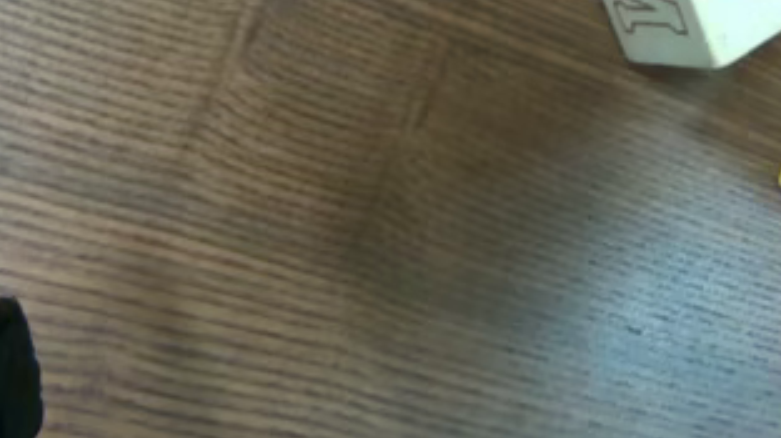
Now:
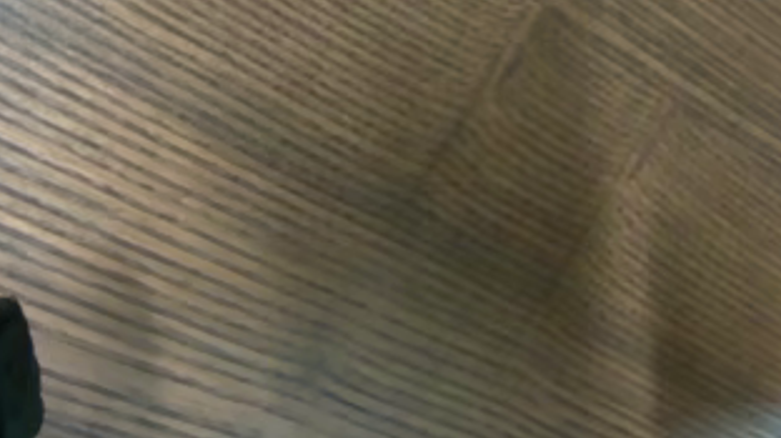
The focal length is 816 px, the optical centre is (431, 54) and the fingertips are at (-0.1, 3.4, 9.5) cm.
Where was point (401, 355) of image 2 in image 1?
[196, 347]
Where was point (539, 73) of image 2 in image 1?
[286, 33]
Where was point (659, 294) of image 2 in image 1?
[480, 242]
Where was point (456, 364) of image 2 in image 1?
[262, 348]
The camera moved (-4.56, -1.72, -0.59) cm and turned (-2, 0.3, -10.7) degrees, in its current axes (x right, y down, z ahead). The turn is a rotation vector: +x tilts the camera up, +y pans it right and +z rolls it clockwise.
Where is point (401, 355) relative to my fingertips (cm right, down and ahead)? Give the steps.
In image 1: (196, 347)
Lens distortion: small
Corrected for the turn = (196, 347) rotated by (2, -0.3, 10.7) degrees = (147, 267)
Shift in x = 147 - 401 = -254 px
Pixels from centre = 147 - 431 = -284 px
Depth = (focal length * move right - pixels from centre * move ahead) / shift = (816 * (-4.56) - (-284) * (-0.59)) / (-254) = (-3720.96 - 167.56) / (-254) = -3888.52 / (-254) = 15.3 cm
Right of the camera = (x - centre x) * depth / focal length = (401 - 431) * 15.3 / 816 = -0.6 cm
Down from the camera = (y - centre y) * depth / focal length = (355 - 54) * 15.3 / 816 = 5.6 cm
Offset = (right, down, depth) - fingertips = (-0.6, 5.6, 15.3) - (-0.1, 3.4, 9.5) = (-0.5, 2.2, 5.8) cm
Between the fingers? no
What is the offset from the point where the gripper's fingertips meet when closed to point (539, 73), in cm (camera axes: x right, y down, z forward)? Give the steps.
In image 1: (286, 33)
Lens distortion: small
Corrected for the turn = (286, 33) rotated by (2, -0.3, 10.7) degrees = (290, -22)
Shift in x = 290 - 539 = -249 px
Pixels from centre = 290 - 431 = -141 px
Depth = (focal length * move right - pixels from centre * move ahead) / shift = (816 * (-4.56) - (-141) * (-0.59)) / (-249) = (-3720.96 - 83.19) / (-249) = -3804.15 / (-249) = 15.3 cm
Right of the camera = (x - centre x) * depth / focal length = (539 - 431) * 15.3 / 816 = 2.0 cm
Down from the camera = (y - centre y) * depth / focal length = (73 - 54) * 15.3 / 816 = 0.4 cm
Offset = (right, down, depth) - fingertips = (2.0, 0.4, 15.3) - (-0.1, 3.4, 9.5) = (2.1, -3.0, 5.8) cm
Between the fingers? no
